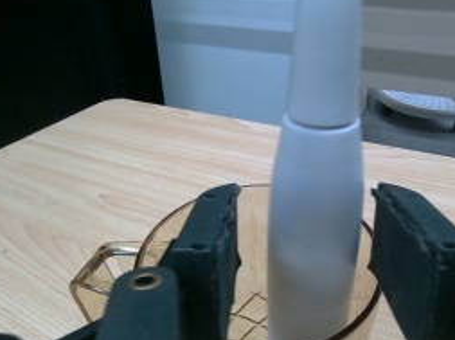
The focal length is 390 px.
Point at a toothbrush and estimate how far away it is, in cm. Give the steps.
Location: (315, 193)
Endpoints: (276, 162), (362, 167)
Span in pixels = sqrt((362 - 276)**2 + (167 - 162)**2) = 86 px
Actual span ~ 1.9 cm
Depth = focal length * actual span / span in pixels = 390 * 1.9 / 86 = 8.6 cm
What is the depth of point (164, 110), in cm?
47.8
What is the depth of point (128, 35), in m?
1.241
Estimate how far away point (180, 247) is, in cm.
7.4
